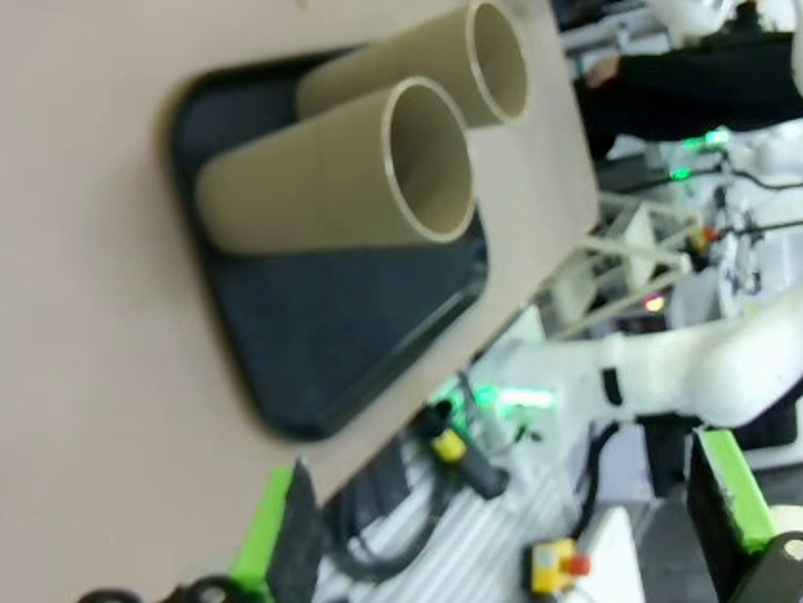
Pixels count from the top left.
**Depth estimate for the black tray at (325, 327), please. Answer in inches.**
Roughly 20 inches.

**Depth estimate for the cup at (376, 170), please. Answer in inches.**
Roughly 13 inches.

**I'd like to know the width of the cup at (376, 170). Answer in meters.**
Roughly 0.07 meters.

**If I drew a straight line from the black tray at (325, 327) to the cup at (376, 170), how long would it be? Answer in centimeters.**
Roughly 21 centimeters.

